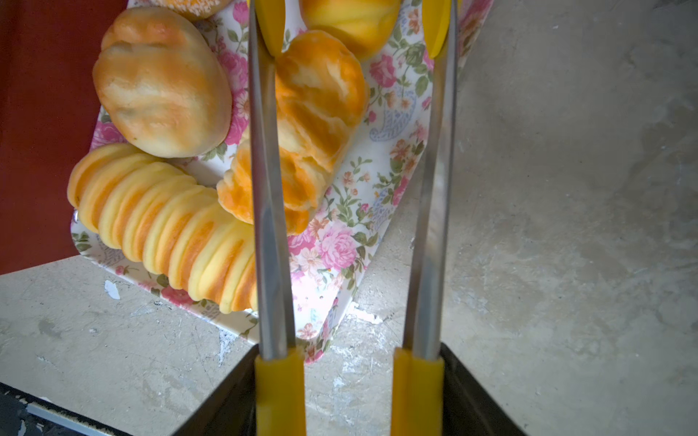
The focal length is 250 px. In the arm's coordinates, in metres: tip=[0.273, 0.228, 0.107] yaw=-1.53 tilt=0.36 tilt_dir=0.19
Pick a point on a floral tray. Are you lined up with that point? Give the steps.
Floral tray: at (393, 117)
Where the gripper would land: (355, 278)
Offset right in the image ≈ 0.025 m
Offset up in the image ≈ 0.107 m
Image right, in the arm's axes = (cos(yaw), sin(yaw)) = (cos(-1.53), sin(-1.53)) = (0.041, -0.999)
Image up, in the arm's axes = (-sin(yaw), cos(yaw)) = (0.999, 0.041)
Move = offset right · image right + offset up · image up = 0.025 · (0.041, -0.999) + 0.107 · (0.999, 0.041) = (0.108, -0.021) m
New position = tip + move = (0.273, 0.228) + (0.108, -0.021) = (0.381, 0.207) m
Length of the move = √(0.108² + (-0.021)²) = 0.110 m
Lined up (within 0.02 m)? 0.110 ≥ 0.02, so no
